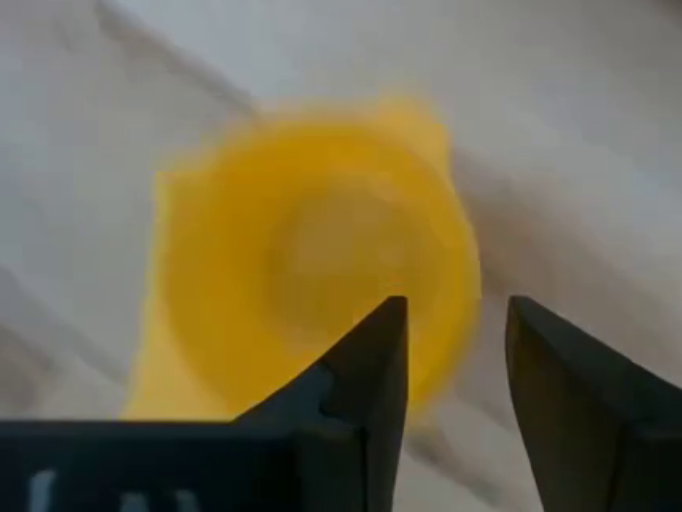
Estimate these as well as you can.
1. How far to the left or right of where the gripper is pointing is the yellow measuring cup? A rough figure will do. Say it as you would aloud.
Left three centimetres
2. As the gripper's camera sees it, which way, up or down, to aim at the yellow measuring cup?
Up
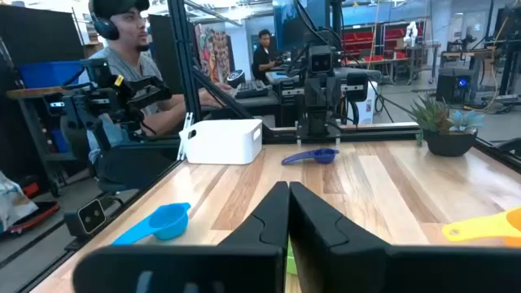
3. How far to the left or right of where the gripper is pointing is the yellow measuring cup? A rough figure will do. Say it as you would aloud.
Right twenty-seven centimetres
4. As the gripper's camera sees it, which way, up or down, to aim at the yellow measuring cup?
Down
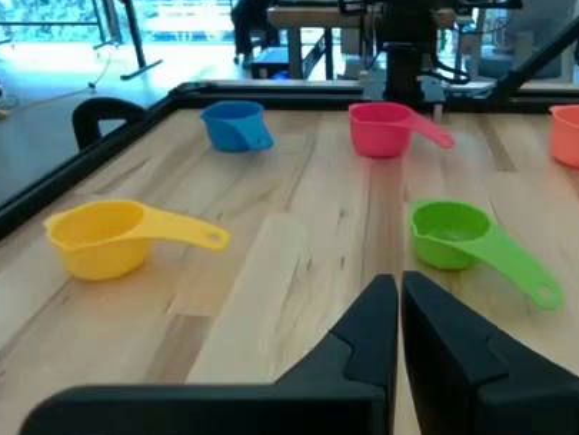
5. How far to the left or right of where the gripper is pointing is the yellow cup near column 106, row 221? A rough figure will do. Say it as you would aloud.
Left twenty-three centimetres
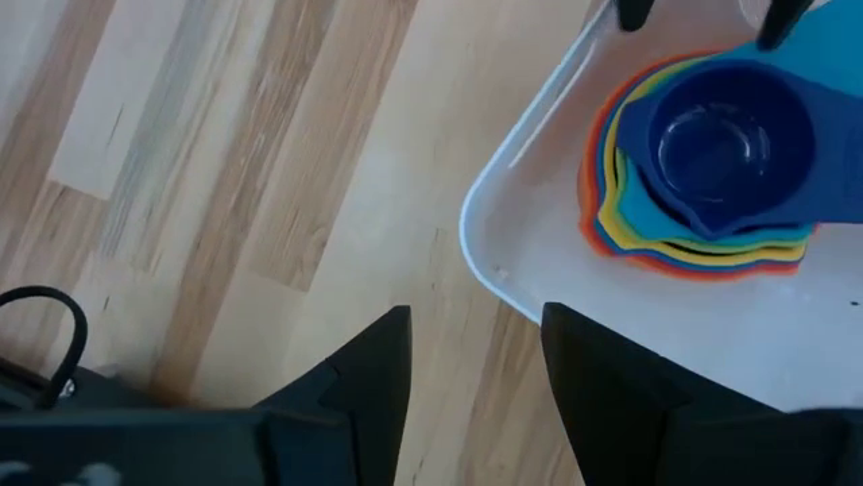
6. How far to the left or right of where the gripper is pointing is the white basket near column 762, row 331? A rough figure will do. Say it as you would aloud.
Right seventeen centimetres
